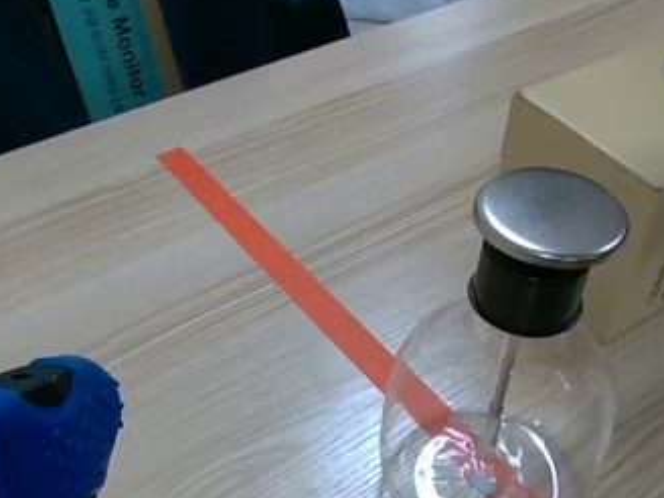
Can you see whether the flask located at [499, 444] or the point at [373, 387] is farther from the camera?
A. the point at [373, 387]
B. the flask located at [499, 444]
A.
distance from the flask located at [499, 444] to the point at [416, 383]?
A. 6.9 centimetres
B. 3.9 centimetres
B.
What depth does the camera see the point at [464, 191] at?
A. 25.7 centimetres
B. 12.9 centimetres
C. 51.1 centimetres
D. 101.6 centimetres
C.
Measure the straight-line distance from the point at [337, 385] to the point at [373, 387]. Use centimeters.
1.8 centimetres
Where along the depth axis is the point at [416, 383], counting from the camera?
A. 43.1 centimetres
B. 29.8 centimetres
B.
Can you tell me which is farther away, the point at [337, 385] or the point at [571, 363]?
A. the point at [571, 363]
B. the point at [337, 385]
B.
